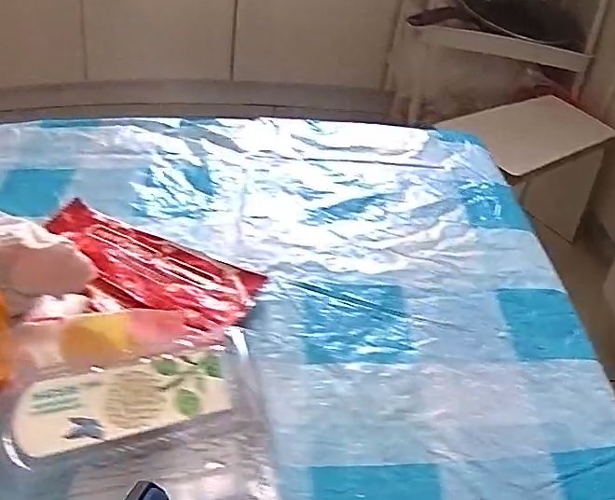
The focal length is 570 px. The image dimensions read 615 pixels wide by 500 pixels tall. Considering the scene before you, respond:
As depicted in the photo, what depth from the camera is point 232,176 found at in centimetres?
39.5

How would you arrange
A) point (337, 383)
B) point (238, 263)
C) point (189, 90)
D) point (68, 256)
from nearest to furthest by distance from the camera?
1. point (337, 383)
2. point (68, 256)
3. point (238, 263)
4. point (189, 90)

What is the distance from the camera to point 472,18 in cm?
105.4

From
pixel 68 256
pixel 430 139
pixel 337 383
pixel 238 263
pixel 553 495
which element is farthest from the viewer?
pixel 430 139

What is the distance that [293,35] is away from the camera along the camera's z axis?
1286 millimetres

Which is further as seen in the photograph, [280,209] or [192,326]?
[280,209]

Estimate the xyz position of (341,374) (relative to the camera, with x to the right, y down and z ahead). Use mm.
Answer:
(16, 60, 272)

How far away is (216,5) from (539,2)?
2.334ft

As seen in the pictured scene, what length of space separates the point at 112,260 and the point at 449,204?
0.224m

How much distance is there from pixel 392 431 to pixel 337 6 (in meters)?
1.181

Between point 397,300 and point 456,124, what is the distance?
0.634m

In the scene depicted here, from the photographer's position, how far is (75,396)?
0.183 metres

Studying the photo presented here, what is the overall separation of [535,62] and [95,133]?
942mm

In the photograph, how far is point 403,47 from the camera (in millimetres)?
1210

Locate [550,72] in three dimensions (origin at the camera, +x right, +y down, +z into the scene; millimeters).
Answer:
(498, -392, 1103)

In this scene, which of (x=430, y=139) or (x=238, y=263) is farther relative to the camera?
(x=430, y=139)

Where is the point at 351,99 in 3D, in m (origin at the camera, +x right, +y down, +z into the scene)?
(0.102, -0.375, 1.394)

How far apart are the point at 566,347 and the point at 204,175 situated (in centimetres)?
26.0

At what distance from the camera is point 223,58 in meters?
1.325

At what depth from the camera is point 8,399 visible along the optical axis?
181 millimetres

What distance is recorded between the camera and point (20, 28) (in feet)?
4.019

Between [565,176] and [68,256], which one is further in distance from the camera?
[565,176]

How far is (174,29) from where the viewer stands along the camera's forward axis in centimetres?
126.9
